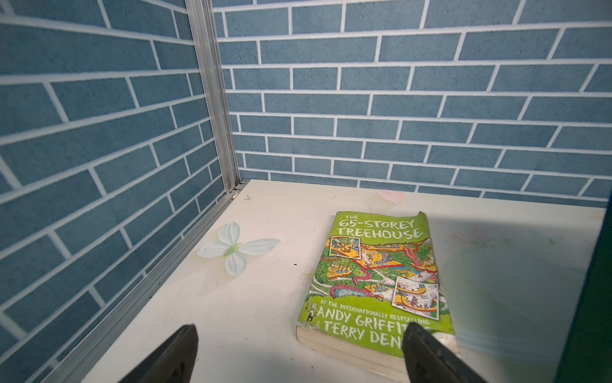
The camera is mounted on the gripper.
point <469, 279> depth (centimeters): 26.3
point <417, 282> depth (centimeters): 22.1
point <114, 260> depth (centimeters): 30.2
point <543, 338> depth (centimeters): 20.7
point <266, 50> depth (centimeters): 37.9
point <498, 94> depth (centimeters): 34.9
